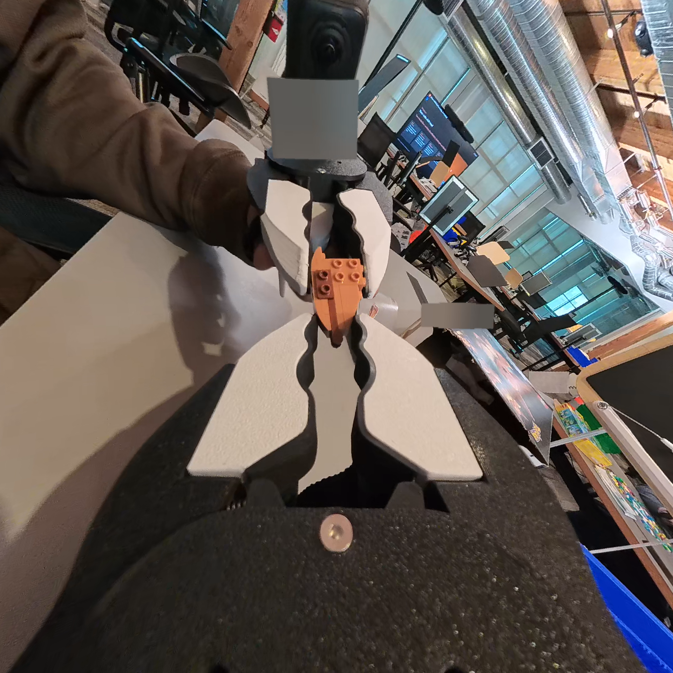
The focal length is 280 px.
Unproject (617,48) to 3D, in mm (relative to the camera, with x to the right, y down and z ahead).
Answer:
(3043, -3119, 3062)

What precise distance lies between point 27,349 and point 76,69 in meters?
0.239

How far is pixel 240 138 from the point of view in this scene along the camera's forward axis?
60.9cm

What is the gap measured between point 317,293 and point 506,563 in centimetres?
11.2

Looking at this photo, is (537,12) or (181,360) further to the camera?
(537,12)

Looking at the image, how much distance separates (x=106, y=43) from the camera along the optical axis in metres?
1.932

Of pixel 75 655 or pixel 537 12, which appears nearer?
pixel 75 655

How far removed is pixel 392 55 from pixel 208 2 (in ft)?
9.163

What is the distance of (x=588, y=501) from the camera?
4.578 ft

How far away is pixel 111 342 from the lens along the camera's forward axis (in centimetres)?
20.0

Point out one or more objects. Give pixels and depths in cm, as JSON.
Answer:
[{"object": "smooth white worktop", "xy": [91, 327], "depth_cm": 19.7}]

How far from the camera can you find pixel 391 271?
72.1 centimetres

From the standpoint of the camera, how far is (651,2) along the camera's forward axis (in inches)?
73.78

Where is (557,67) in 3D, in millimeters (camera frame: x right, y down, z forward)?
(2826, -3439, 3605)

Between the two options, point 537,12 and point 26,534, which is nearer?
point 26,534

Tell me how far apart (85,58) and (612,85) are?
5982 millimetres

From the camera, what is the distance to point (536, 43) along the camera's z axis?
3.545m

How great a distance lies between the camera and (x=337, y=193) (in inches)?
7.93
